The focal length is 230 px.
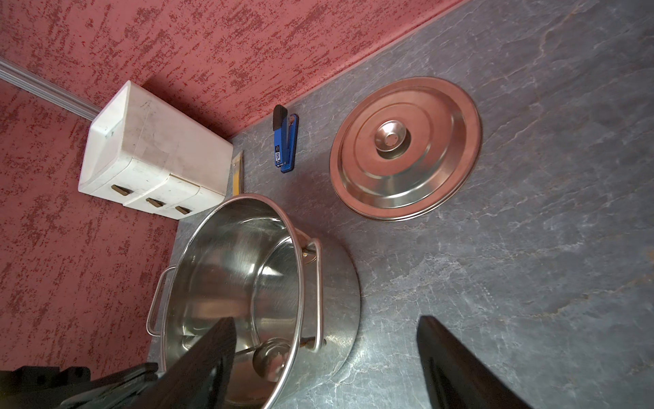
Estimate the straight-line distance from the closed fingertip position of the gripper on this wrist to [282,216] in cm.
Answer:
19.1

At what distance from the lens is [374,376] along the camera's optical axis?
1.056 feet

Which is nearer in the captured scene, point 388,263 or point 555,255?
point 555,255

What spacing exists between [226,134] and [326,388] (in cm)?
71.4

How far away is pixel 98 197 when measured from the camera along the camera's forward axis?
0.658m

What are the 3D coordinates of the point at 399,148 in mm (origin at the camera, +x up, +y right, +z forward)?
(81, 128, 385)

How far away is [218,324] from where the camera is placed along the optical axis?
0.087 meters

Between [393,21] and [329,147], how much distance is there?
0.283 metres

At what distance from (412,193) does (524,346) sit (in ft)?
0.693

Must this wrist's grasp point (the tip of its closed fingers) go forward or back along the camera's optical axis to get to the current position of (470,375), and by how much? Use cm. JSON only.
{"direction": "back", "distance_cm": 3.2}

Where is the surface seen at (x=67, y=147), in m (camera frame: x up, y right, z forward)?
(0.132, -0.696, 0.624)

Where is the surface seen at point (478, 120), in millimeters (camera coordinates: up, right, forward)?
(113, 237, 349)

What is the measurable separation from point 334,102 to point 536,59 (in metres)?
0.355

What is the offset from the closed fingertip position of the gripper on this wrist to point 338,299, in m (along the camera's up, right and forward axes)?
(-0.073, 0.020, 0.209)

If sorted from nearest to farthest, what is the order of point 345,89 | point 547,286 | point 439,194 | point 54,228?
point 547,286
point 439,194
point 345,89
point 54,228

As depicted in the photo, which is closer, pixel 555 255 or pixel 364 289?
pixel 555 255

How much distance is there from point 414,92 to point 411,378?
41.9cm

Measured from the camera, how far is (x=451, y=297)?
301 mm

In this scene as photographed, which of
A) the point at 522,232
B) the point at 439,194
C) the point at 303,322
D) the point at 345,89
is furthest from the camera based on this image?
the point at 345,89

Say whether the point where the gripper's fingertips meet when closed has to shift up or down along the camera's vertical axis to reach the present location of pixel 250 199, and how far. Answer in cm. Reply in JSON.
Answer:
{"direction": "up", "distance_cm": 5.1}

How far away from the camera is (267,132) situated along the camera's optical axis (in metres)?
0.655

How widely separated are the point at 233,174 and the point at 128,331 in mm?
513

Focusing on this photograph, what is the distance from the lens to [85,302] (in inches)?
23.27

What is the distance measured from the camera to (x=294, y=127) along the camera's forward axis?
0.580 m

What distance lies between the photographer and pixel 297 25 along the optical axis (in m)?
0.494

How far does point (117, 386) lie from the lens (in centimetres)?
15.8

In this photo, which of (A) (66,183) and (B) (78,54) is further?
(A) (66,183)
